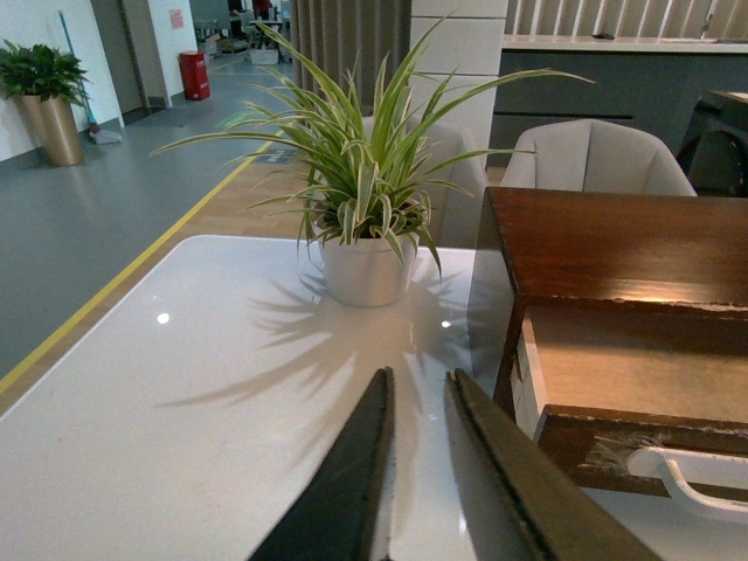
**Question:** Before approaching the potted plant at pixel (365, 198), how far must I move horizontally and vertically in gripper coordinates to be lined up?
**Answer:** It's 0.016 m left and 0.089 m down in the gripper's frame.

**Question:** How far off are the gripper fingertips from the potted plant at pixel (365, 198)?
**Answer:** I estimate 0.388 m.

